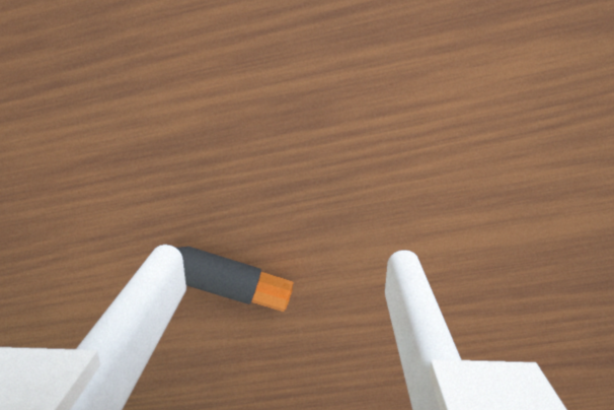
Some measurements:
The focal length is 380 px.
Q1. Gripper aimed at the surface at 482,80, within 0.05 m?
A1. no

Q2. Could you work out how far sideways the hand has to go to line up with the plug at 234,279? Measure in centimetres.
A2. left by 2.5 cm

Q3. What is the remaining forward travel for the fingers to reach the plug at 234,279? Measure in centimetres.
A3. 3.5 cm

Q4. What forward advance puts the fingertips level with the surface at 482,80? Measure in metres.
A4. 0.045 m

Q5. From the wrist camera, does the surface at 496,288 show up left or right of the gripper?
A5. right

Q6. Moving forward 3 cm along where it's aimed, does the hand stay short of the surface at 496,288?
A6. yes

